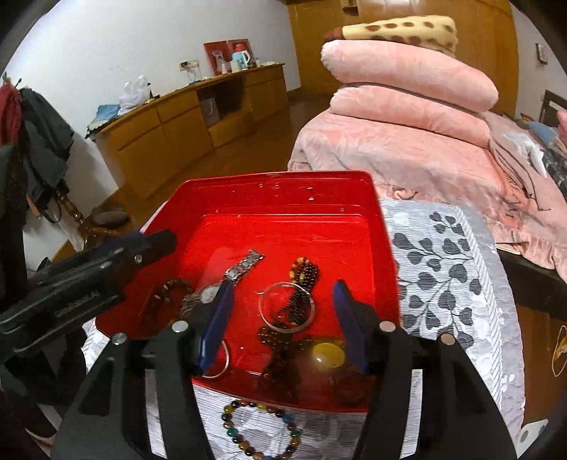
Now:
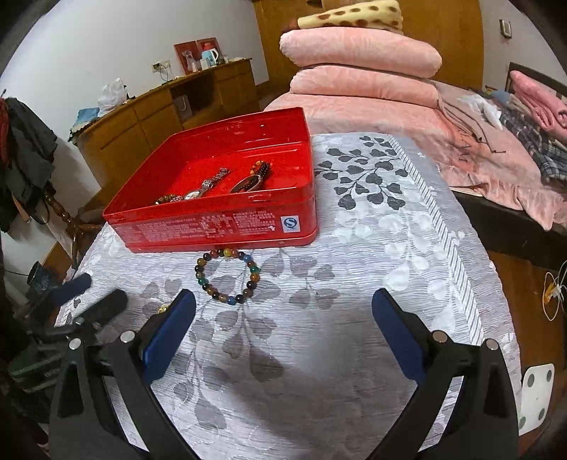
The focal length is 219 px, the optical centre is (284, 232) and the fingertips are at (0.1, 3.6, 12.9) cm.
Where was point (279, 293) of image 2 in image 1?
[320, 457]
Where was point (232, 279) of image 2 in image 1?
[267, 436]
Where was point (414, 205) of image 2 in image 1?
[481, 344]
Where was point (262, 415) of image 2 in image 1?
out of view
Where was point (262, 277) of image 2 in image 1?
[303, 441]
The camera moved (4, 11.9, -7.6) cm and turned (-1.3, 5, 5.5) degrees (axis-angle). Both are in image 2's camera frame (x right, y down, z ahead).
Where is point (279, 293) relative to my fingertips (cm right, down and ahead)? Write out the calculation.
Match in image 1: (320, 457)
Lens distortion: too large to triangulate
Depth ≈ 17.8 cm
Right of the camera = (x − centre x) × depth / focal length = (279 − 284) × 17.8 / 219 = -0.4 cm
Down from the camera = (y − centre y) × depth / focal length = (293 − 232) × 17.8 / 219 = 5.0 cm
Offset = (right, down, depth) − fingertips = (-0.4, 5.0, 17.8) − (0.1, 3.6, 12.9) = (-0.5, 1.4, 4.9) cm
Between the fingers? no
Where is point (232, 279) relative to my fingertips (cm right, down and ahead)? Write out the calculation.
Match in image 1: (267, 436)
Lens distortion: too large to triangulate
Depth ≈ 19.4 cm
Right of the camera ≈ -4.8 cm
Down from the camera ≈ 4.3 cm
Offset = (right, down, depth) − fingertips = (-4.8, 4.3, 19.4) − (0.1, 3.6, 12.9) = (-4.9, 0.7, 6.5) cm
Between the fingers? no
